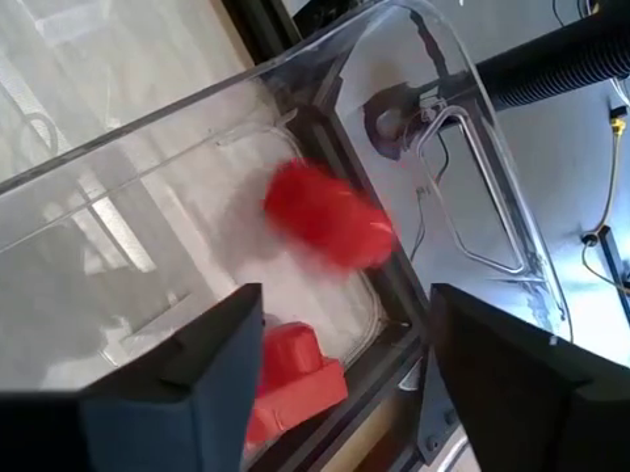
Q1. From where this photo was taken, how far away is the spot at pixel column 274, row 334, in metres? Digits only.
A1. 0.207

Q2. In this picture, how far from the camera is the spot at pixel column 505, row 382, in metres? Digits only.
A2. 0.074

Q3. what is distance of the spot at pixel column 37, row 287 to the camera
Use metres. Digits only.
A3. 0.169

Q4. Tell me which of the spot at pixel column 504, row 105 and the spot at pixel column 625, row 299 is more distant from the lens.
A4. spot at pixel column 625, row 299

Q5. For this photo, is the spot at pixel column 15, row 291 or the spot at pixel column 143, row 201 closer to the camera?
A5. spot at pixel column 15, row 291

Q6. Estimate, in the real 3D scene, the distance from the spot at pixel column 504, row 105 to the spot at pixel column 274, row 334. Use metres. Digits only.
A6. 1.111

